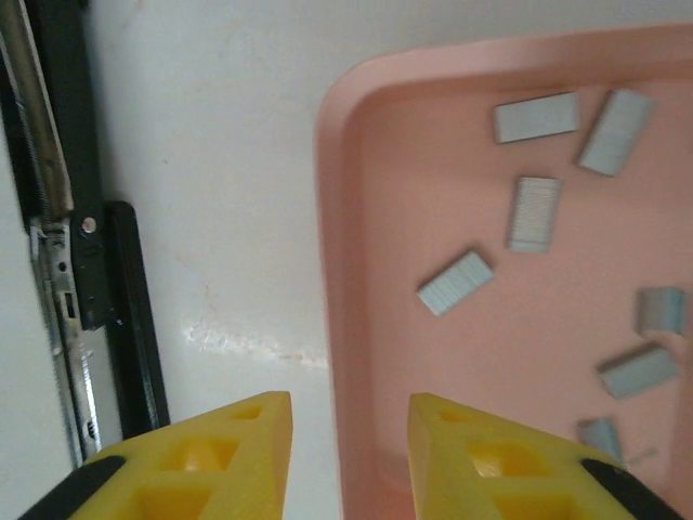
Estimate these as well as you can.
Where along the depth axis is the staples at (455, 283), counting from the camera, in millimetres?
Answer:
161 mm
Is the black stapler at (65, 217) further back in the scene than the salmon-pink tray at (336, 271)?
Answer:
Yes
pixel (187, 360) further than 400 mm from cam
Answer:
No
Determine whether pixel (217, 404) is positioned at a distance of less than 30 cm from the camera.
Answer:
Yes
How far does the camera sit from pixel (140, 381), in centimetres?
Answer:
18.8 cm
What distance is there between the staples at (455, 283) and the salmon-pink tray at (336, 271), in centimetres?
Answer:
5.5 cm
